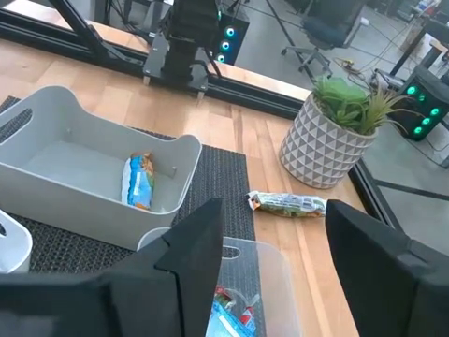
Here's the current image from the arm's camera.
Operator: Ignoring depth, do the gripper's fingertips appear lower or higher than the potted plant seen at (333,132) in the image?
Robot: The gripper's fingertips are lower in the image.
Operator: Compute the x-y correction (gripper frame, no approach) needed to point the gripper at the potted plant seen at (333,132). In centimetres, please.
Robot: It's 12.2 cm right and 5.7 cm down.
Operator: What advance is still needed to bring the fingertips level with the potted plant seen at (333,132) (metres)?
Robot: About 0.358 m along the axis.
